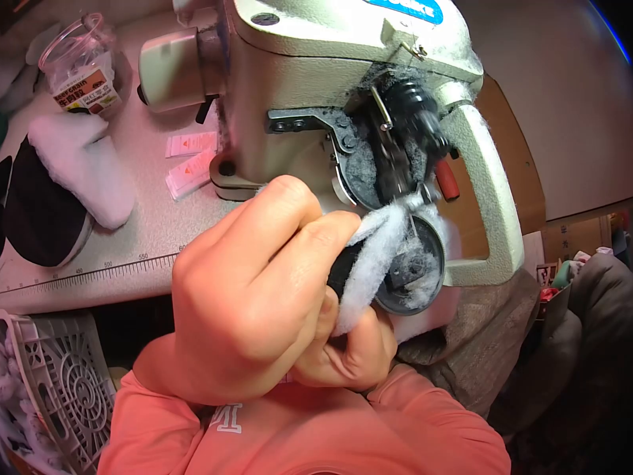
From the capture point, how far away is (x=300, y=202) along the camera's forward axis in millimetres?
85

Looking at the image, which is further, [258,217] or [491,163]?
[491,163]

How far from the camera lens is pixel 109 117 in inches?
8.05

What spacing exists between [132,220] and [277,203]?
232 millimetres

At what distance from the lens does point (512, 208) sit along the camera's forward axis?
0.097 meters

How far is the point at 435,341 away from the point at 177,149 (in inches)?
15.83

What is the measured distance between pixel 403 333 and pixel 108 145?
0.377 metres

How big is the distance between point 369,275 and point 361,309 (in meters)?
0.018

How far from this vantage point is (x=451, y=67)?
88 millimetres

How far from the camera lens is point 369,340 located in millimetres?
122

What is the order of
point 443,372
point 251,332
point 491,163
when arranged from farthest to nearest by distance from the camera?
1. point 443,372
2. point 491,163
3. point 251,332

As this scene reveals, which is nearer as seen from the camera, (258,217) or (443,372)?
(258,217)

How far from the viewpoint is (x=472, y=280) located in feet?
0.418

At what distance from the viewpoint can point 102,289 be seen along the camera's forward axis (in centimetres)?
19.2

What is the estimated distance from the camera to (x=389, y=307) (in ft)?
0.417

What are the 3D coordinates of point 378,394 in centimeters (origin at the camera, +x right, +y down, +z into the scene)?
(8.3, 20.1, 25.9)

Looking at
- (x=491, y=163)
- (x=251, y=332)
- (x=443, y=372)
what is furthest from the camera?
(x=443, y=372)

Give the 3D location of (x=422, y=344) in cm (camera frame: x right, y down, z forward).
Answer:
(14.5, 14.4, 28.3)

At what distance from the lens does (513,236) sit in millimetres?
97

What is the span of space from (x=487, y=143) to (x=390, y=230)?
7.6cm

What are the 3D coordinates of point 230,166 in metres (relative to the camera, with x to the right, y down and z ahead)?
(-0.074, -0.062, 0.197)

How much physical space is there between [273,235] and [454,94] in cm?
12.3
